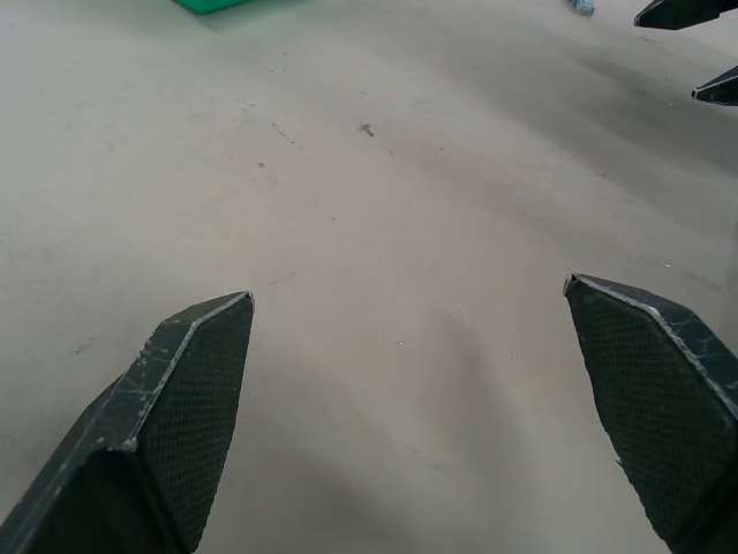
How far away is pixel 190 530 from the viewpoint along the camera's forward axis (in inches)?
2.63

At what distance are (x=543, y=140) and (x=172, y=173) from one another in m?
0.162

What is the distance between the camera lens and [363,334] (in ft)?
0.419

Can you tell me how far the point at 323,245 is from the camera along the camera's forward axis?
14.5 centimetres

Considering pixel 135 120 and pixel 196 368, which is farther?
pixel 135 120

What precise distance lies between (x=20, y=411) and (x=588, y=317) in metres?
0.121

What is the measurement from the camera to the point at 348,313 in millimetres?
131

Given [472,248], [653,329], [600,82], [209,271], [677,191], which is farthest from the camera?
[600,82]

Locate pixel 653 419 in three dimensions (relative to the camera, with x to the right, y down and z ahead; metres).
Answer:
(0.044, 0.022, 0.071)

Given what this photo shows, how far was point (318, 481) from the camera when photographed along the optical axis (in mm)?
100

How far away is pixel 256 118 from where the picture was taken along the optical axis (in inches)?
7.02

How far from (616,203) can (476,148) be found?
63 mm

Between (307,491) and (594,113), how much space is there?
9.25 inches

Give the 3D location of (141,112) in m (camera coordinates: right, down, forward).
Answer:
(-0.084, -0.061, 0.167)

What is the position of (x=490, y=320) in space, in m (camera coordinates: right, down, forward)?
(0.037, 0.013, 0.139)

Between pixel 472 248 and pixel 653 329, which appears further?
pixel 472 248

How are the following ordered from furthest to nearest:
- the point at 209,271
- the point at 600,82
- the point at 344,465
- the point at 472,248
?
the point at 600,82 > the point at 472,248 > the point at 209,271 > the point at 344,465

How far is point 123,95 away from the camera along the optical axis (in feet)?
0.562

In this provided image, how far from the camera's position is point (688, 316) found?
7.0 centimetres

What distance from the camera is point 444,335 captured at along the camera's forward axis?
0.435ft

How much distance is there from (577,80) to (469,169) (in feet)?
0.421

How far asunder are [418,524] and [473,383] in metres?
0.040

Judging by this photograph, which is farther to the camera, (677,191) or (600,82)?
(600,82)
